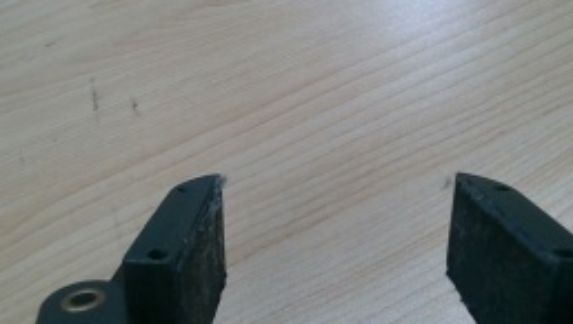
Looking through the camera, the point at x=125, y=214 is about 0.216 m away.
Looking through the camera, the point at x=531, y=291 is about 0.074 m away.
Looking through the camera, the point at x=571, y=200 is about 0.180 m away.
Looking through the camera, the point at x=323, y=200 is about 0.201 m away.
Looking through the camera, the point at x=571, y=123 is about 0.202 m away.
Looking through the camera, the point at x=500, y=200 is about 0.089 m away.
